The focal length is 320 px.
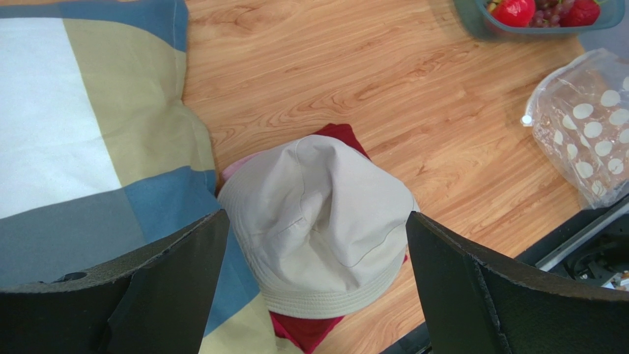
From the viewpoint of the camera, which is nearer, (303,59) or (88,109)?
(88,109)

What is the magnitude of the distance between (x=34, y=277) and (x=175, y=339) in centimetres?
24.2

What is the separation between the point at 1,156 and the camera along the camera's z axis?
0.271 meters

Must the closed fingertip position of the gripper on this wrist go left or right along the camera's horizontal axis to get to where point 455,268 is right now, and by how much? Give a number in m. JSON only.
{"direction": "right", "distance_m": 0.043}

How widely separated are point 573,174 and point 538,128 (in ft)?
0.350

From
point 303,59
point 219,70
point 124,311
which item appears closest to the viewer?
point 124,311

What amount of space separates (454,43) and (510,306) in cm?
64.8

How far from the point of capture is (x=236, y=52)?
1.644ft

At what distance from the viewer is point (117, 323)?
68 mm

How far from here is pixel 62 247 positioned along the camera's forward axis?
26.4 centimetres

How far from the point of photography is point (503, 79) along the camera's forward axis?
61.6cm

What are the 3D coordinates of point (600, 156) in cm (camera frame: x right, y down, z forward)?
(48.3, -4.1, 54.2)

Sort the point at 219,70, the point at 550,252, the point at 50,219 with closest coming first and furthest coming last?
the point at 50,219 < the point at 219,70 < the point at 550,252

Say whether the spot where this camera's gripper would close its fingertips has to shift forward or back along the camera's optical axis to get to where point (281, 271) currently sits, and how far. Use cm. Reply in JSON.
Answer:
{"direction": "forward", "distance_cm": 20.0}

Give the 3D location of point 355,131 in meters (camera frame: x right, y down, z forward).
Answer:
(0.059, -0.079, 0.520)

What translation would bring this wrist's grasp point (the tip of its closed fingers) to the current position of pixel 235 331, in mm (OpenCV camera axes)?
(-80, 128, 158)

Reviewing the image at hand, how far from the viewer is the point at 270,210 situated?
14.28 inches

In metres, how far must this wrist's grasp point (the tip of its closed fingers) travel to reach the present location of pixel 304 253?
0.220

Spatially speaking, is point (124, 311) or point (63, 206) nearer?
point (124, 311)

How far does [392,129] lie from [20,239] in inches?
18.92

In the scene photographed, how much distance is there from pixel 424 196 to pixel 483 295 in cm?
46.2

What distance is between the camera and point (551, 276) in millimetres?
82

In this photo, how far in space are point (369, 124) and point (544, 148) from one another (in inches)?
13.43

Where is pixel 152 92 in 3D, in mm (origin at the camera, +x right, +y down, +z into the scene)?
(-193, -102, 366)

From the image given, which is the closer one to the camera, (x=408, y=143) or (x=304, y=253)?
(x=304, y=253)

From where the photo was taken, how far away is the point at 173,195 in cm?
31.9

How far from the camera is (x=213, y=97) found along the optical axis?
47.7 centimetres
